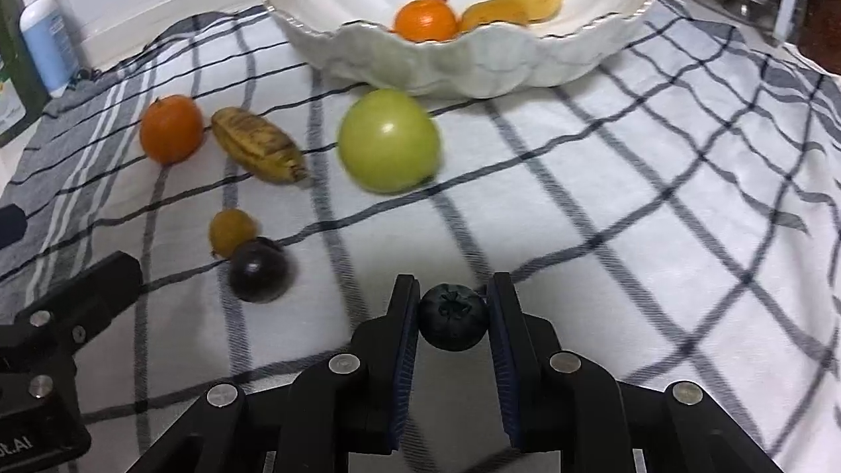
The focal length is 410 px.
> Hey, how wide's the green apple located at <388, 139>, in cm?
4.6
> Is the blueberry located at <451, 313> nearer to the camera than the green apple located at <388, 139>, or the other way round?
blueberry
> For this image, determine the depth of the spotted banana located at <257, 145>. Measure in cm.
19.2
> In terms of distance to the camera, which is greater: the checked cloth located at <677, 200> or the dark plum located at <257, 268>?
checked cloth
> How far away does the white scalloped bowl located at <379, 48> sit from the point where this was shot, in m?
0.188
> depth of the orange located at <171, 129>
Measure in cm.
20.8
